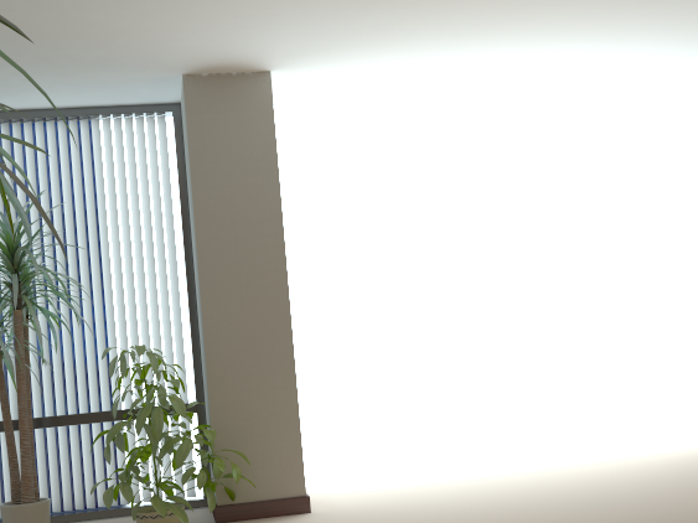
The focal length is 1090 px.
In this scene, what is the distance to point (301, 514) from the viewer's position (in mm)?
7320

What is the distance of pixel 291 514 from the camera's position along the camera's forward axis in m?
7.35

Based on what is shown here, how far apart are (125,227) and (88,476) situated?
6.15 ft

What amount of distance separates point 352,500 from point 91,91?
343cm

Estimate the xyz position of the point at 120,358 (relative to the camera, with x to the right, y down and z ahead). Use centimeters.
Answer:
(-147, 63, 710)

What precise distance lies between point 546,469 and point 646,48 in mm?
3288

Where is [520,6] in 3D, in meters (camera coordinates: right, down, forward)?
(1.03, -1.52, 6.58)

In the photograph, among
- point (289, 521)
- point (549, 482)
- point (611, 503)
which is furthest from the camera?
point (549, 482)

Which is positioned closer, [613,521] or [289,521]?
[613,521]

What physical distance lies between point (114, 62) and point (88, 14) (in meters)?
1.01

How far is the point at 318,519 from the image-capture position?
23.1 ft

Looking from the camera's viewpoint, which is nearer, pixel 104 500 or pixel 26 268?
pixel 104 500

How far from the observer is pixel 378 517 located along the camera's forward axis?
6928 millimetres

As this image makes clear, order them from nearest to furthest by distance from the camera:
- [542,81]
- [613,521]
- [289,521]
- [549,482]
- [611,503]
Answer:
1. [613,521]
2. [611,503]
3. [289,521]
4. [549,482]
5. [542,81]

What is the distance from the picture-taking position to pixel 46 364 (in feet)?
26.6

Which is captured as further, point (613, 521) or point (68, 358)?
point (68, 358)

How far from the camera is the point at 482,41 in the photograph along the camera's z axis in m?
7.29

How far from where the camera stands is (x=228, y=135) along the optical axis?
24.7 feet

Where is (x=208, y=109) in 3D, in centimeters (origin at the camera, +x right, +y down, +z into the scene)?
(-95, -103, 751)

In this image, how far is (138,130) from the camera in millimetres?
8386

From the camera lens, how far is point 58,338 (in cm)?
812

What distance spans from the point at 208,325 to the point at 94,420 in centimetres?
136

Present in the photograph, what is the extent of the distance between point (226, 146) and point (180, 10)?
151 cm
